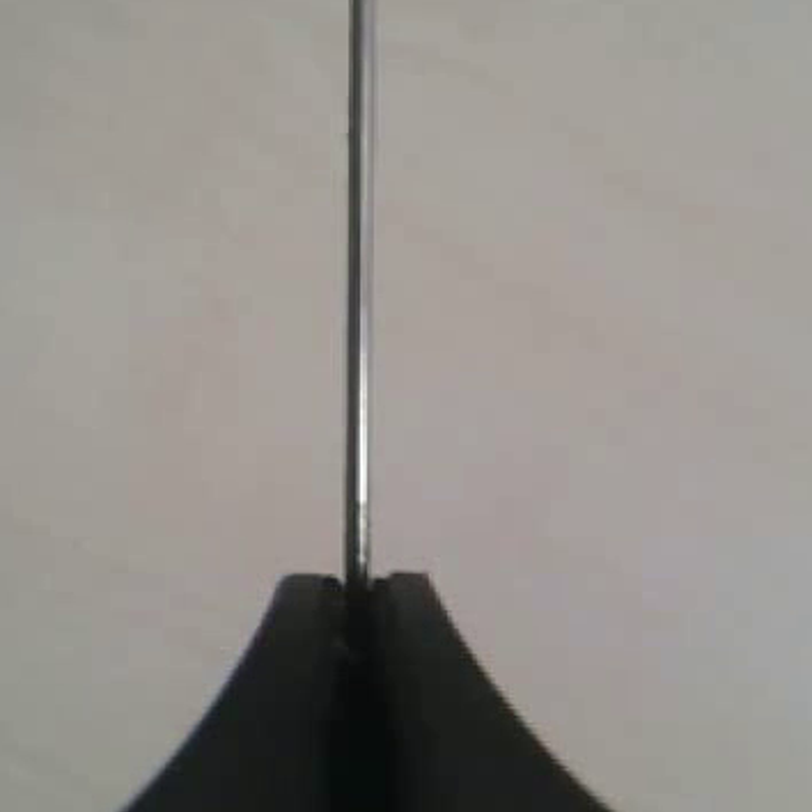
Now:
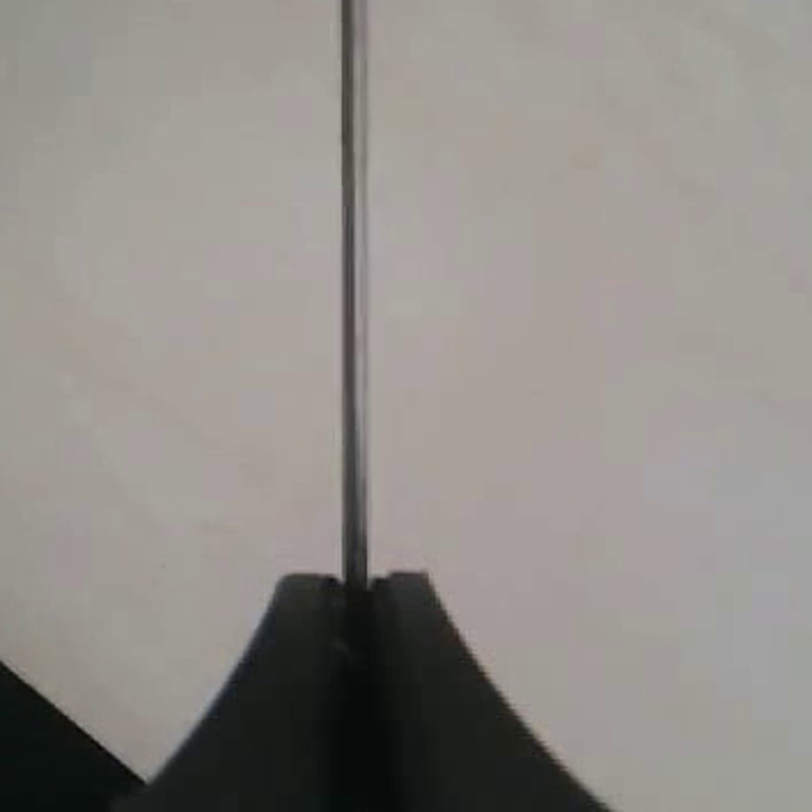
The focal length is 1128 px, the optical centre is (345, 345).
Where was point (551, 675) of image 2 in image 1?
hidden
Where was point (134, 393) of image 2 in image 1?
out of view
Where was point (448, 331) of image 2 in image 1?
[107, 325]
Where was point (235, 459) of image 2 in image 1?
out of view
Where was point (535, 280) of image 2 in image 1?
[176, 262]
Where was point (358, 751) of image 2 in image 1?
on the gripper
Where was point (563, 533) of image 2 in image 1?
[250, 491]
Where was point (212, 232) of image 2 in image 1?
out of view
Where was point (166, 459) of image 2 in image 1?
out of view
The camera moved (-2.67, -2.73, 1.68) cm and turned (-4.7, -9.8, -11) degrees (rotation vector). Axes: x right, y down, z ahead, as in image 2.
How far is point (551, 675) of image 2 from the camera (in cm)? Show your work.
Same point in image 1: hidden, so can't triangulate
Depth by eye ≈ 23.6 cm
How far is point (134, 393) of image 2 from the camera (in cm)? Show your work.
Same point in image 1: out of view, so can't triangulate
Depth by eye ≈ 24.9 cm
